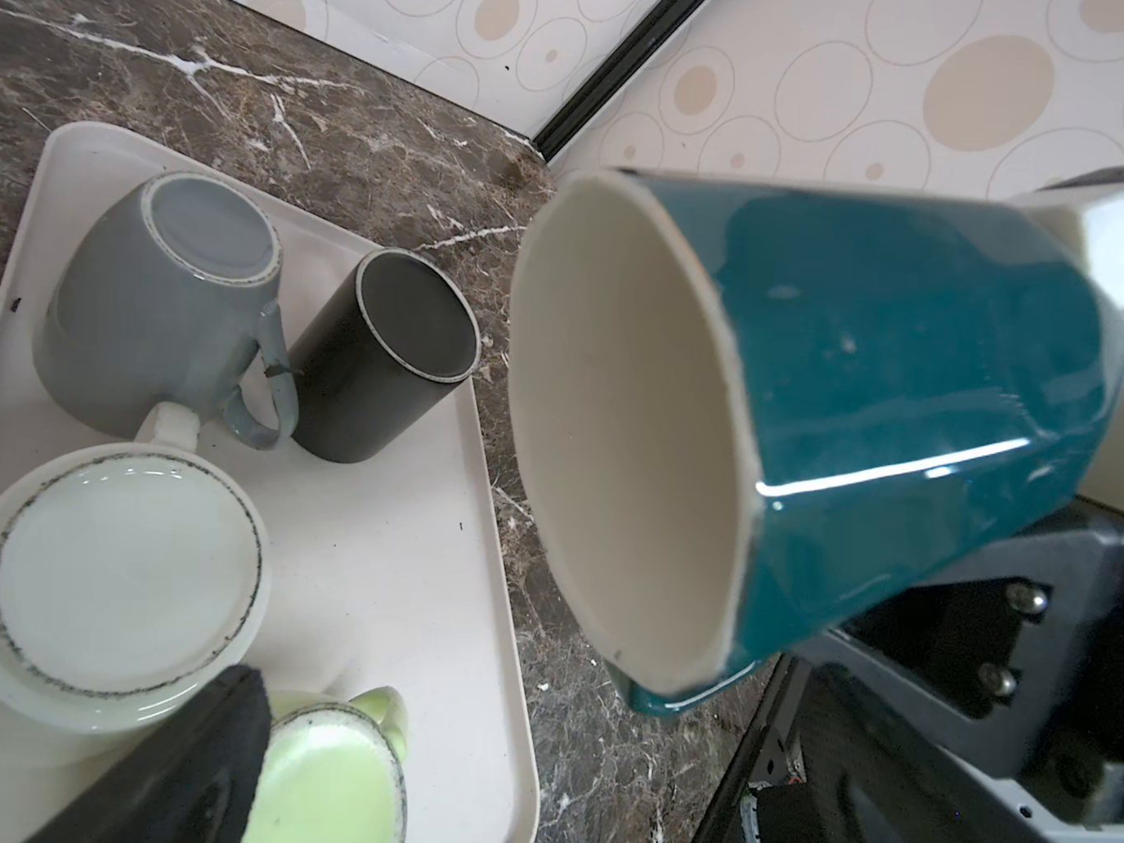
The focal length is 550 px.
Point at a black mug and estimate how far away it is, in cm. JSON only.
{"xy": [388, 346], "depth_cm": 26.4}
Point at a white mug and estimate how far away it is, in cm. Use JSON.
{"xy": [110, 584], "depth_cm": 16.2}
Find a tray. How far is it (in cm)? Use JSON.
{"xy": [388, 607], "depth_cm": 30.9}
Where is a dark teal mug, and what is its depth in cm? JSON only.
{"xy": [835, 431], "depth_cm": 6.6}
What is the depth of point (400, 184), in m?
0.512
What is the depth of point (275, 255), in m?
0.233
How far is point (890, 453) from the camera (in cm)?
7.0
